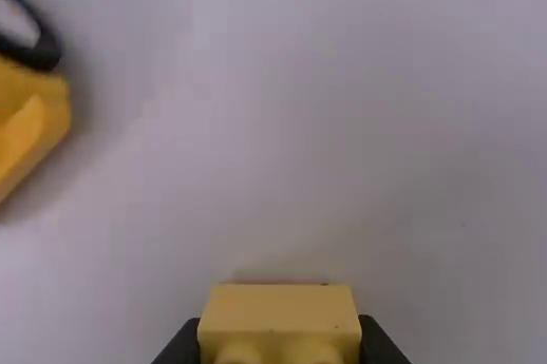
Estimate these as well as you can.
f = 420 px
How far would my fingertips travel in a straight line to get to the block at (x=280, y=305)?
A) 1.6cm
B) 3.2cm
A)

